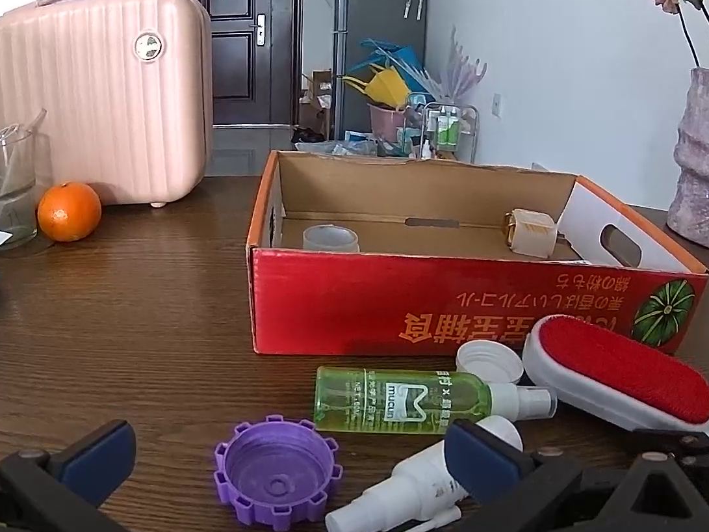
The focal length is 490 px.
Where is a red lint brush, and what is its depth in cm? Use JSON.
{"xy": [626, 378], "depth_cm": 21.5}
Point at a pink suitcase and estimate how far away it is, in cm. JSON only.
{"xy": [86, 98], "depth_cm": 43.0}
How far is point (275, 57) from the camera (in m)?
4.229
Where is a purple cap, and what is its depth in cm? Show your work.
Position in the image: (277, 481)
Opposite edges: (215, 484), (338, 463)
Size in the image = √((338 - 215)² + (484 - 463)²) = 125 px
Real size ≈ 5.2 cm
Depth = focal length · real size / size in the image = 490 · 5.2 / 125 = 20.4 cm
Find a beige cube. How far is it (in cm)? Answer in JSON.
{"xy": [529, 232], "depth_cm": 41.4}
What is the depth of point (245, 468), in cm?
20.7
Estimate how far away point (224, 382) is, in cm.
27.4
